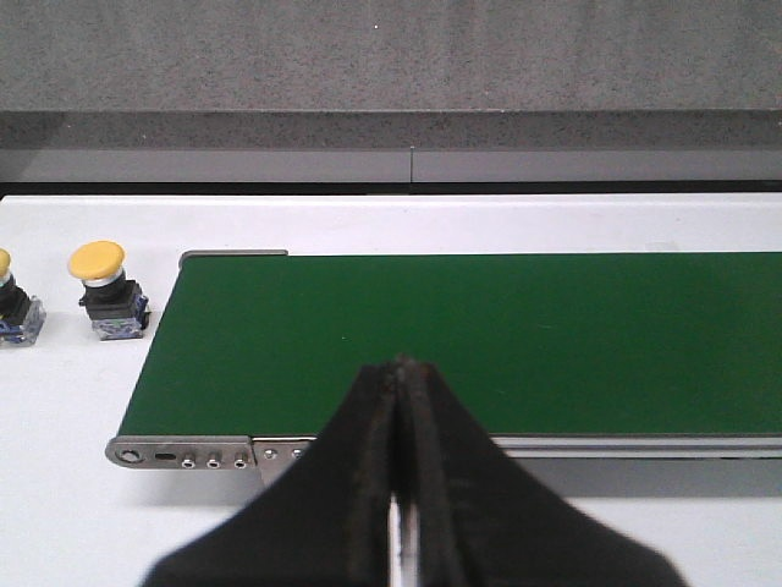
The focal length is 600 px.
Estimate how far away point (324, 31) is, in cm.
66.9
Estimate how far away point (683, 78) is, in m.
0.582
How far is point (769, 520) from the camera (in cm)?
36.3
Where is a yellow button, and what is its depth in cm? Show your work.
Position in the image: (99, 259)
Opposite edges: (70, 260), (122, 260)
Span in the image = 122 - 70 = 52 px
Actual span ~ 3.6 cm
Depth = focal length * actual span / span in the image = 600 * 3.6 / 52 = 41.5 cm
